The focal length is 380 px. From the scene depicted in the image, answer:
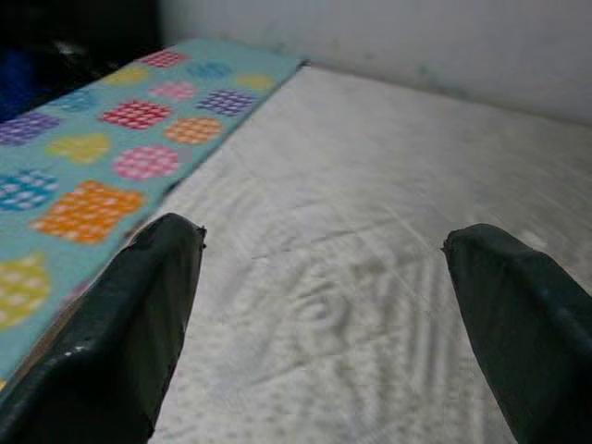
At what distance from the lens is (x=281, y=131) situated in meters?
0.89

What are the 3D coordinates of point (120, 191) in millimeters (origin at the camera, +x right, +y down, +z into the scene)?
(-304, -46, 659)

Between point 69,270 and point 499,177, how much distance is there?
2.745 feet

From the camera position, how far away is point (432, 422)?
16.24 inches

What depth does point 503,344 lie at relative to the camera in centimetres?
7.8

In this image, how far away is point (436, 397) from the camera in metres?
0.43

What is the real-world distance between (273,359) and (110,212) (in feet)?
1.21

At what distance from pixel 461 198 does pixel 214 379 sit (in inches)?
22.69

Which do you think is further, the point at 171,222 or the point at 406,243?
the point at 406,243

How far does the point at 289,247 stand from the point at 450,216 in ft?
1.05

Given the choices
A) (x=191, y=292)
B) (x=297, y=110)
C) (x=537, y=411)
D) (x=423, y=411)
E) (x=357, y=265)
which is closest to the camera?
(x=537, y=411)

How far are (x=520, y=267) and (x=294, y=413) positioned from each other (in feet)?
1.28

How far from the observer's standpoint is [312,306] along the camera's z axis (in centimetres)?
51.5

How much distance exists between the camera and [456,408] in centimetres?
42.7

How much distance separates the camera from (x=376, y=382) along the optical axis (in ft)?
1.45

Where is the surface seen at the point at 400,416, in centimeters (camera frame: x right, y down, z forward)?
(11.4, 21.6, 41.3)

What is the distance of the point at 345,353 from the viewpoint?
0.47 meters

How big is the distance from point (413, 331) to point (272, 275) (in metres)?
0.21

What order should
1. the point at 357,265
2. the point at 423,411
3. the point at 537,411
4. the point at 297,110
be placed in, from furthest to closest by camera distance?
the point at 297,110
the point at 357,265
the point at 423,411
the point at 537,411

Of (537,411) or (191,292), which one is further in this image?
(191,292)

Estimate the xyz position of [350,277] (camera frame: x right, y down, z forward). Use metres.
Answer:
(0.080, 0.086, 0.562)

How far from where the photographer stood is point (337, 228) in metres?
0.64

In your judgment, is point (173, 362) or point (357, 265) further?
point (357, 265)
